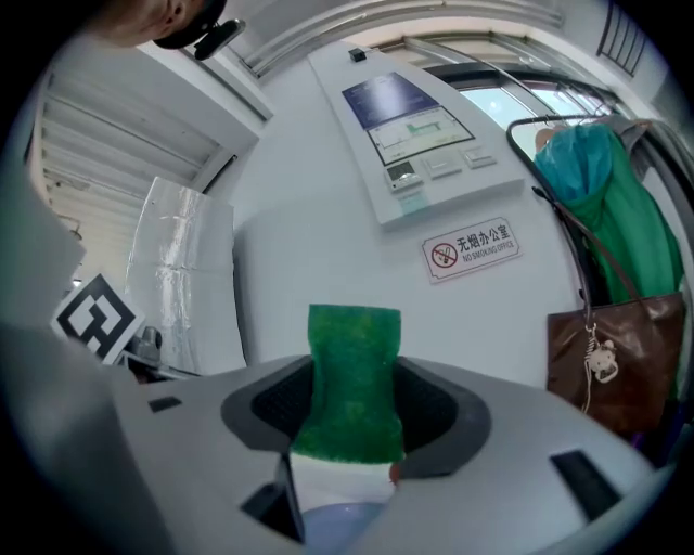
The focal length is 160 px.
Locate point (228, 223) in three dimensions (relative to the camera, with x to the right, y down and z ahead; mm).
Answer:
(-516, -221, 573)

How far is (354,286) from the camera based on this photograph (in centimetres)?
45.4

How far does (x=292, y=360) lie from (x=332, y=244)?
1.427 ft

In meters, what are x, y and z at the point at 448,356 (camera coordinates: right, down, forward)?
(0.231, 0.190, 0.335)

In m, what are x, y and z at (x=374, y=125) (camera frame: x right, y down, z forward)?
(0.083, -0.547, 0.463)

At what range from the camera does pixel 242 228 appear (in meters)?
0.71

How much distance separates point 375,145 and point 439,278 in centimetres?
45.8

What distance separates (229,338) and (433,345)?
61.5cm

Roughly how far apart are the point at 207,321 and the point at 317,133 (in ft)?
2.92

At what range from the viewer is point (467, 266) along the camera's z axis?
350 millimetres

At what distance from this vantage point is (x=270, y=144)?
0.77 metres

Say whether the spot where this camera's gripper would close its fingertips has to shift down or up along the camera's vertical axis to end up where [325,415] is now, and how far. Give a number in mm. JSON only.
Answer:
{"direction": "down", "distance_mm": 37}

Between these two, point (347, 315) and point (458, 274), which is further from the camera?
point (458, 274)

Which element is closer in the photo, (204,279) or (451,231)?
(451,231)

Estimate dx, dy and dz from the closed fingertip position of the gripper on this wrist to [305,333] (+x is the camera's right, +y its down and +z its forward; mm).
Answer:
(-138, 125, 379)

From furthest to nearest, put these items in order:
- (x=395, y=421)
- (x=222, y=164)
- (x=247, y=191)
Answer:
(x=222, y=164)
(x=247, y=191)
(x=395, y=421)

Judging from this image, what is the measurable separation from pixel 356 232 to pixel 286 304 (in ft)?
1.08

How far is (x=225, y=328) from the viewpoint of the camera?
45.1cm

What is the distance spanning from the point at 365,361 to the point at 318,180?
0.64m

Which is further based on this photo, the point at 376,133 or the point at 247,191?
the point at 247,191

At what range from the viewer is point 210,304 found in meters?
0.43

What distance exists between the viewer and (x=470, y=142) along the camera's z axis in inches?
13.01

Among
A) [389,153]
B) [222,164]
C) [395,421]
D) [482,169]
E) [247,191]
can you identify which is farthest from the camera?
[222,164]

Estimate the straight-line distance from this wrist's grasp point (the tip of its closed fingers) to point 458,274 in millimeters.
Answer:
370

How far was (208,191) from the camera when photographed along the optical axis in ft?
3.54

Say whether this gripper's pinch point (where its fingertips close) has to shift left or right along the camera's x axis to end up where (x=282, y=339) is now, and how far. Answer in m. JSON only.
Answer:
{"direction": "left", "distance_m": 0.229}

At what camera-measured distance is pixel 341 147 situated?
0.55 meters
